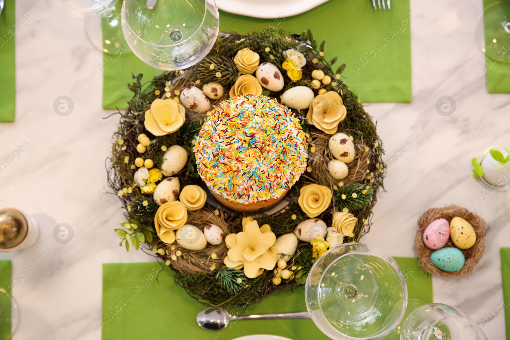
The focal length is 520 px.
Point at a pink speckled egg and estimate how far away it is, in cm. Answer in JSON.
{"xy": [436, 234], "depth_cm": 77.8}
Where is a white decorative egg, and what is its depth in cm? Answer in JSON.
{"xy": [298, 97], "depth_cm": 69.6}
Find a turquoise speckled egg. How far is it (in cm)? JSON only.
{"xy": [448, 259], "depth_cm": 77.6}
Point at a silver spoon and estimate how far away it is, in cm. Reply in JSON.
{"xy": [226, 318], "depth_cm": 77.6}
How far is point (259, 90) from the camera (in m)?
0.70
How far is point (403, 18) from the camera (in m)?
0.83
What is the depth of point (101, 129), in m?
0.82
